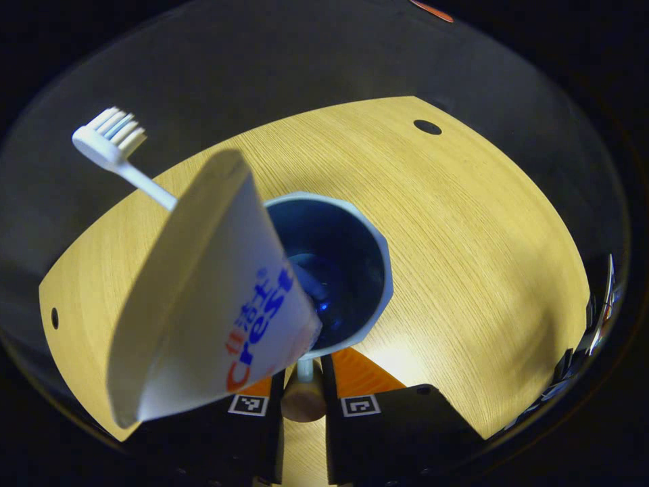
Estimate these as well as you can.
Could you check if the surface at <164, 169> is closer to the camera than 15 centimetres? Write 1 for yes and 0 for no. 0
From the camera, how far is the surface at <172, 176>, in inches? 10.2
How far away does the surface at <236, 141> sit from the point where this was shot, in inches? 11.1
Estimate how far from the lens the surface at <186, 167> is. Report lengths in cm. 26.4
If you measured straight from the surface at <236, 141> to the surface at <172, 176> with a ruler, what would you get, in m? 0.119
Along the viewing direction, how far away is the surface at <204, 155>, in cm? 27.3
